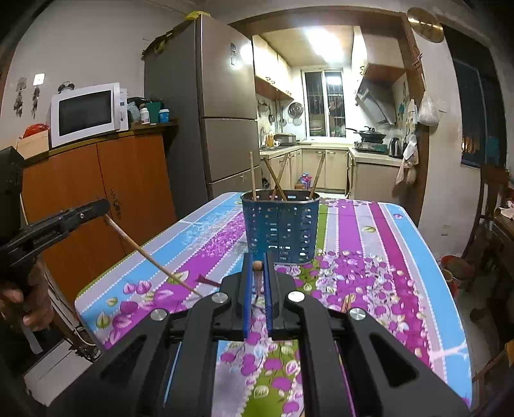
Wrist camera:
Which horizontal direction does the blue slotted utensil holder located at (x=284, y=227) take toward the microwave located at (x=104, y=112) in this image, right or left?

left

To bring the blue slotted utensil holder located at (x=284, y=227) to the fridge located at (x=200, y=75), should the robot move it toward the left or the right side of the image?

left

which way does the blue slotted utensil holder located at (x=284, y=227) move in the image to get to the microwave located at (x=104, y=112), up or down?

up

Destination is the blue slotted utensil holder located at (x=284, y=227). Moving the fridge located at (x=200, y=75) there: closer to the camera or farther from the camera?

closer

